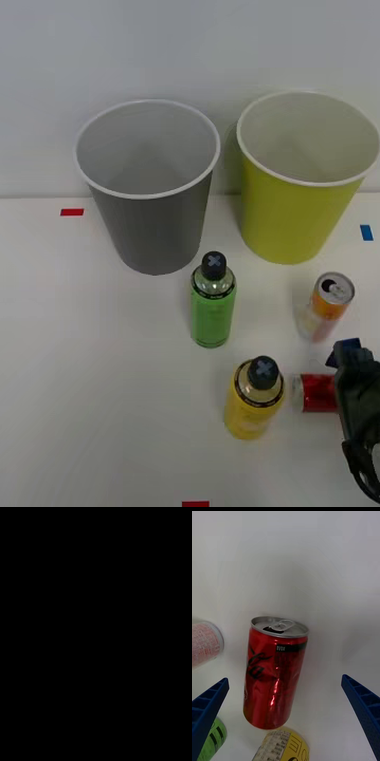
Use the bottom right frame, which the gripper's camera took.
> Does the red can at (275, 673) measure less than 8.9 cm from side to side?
yes
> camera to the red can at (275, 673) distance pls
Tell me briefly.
Close to 12.6 cm.
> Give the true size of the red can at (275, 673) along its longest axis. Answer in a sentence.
I'd put the red can at (275, 673) at 11.1 cm.
